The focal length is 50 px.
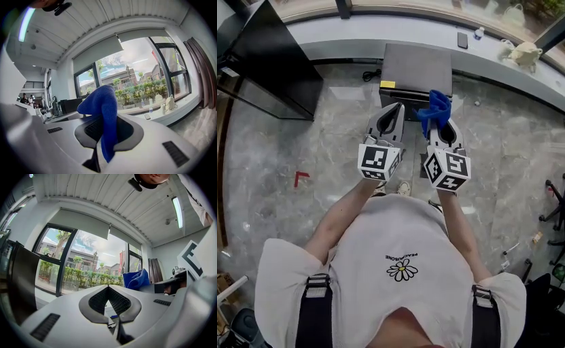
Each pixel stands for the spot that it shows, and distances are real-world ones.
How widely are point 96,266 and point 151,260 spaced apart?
225.6 centimetres

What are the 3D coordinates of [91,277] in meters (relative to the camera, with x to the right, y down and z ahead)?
(-0.380, 0.391, 1.106)

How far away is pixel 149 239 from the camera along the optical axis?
226.2 centimetres

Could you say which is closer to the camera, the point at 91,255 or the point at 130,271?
the point at 91,255

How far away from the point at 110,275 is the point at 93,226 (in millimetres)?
1438

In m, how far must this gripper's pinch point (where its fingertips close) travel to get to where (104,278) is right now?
1.214

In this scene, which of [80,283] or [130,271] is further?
[130,271]

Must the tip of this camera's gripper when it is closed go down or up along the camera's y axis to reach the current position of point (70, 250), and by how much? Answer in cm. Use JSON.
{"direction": "up", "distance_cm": 26.8}

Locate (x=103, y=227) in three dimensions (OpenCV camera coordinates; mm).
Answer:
(-124, -988, 1388)

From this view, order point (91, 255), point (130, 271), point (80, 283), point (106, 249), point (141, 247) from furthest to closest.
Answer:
point (141, 247), point (130, 271), point (106, 249), point (91, 255), point (80, 283)

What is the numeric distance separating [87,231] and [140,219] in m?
1.910

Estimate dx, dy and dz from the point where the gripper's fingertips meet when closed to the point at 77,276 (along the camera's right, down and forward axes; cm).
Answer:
(-66.4, 28.9, 85.7)

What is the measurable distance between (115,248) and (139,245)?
152.7 centimetres

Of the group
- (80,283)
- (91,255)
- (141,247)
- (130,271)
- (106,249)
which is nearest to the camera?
(80,283)

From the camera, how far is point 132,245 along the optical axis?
1.873 m

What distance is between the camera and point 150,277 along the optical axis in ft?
5.442

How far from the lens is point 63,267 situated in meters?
0.828

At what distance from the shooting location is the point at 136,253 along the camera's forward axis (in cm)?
200.9

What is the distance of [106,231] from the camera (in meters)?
1.400

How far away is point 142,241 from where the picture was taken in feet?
6.995

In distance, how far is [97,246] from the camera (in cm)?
128.9

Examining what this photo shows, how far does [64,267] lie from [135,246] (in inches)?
96.95

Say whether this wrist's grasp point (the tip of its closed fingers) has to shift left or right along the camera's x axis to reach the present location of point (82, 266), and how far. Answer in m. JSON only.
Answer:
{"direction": "left", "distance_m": 0.574}

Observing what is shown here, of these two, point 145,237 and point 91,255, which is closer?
point 91,255

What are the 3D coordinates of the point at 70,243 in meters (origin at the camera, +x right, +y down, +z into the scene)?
(-0.818, -0.377, 0.949)

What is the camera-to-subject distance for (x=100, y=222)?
4.505ft

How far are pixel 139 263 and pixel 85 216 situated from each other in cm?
272.0
